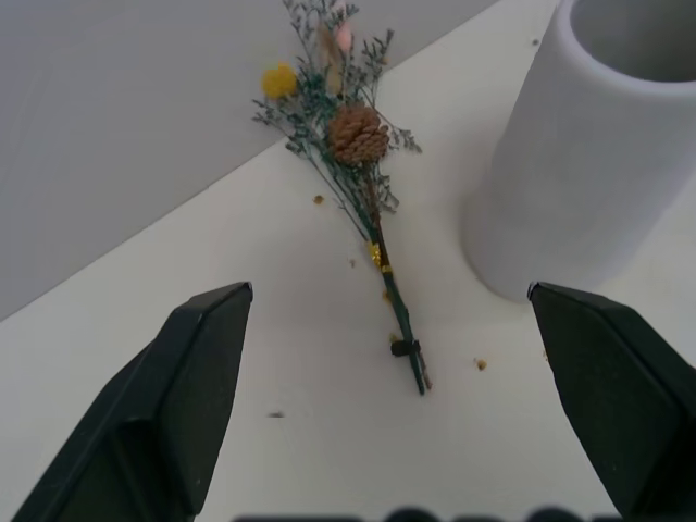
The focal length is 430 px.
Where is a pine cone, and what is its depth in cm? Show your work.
Position in the image: (359, 141)
Edges: (355, 104), (361, 165)
Span in pixels = sqrt((361 - 355)^2 + (165 - 104)^2) = 61 px
Physical span ≈ 3.9 cm
Depth = focal length * physical span / span in pixels = 430 * 3.9 / 61 = 27.5 cm
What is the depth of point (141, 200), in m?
0.307
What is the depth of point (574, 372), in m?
0.085
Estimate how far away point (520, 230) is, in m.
0.191
